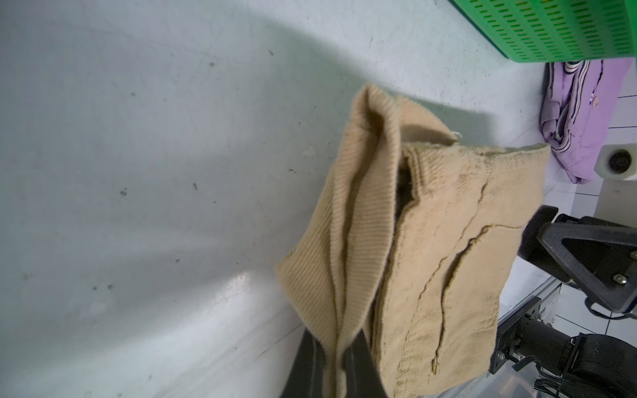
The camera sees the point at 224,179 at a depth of 10.4 centimeters.
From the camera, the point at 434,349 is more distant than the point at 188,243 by 9.5 centimeters.
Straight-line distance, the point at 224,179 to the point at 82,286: 6.3 centimeters.
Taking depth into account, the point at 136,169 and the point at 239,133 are 4.2 centimeters apart.
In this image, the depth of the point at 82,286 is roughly 8.4 centimeters.
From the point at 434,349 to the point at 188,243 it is 21.3 centimeters.
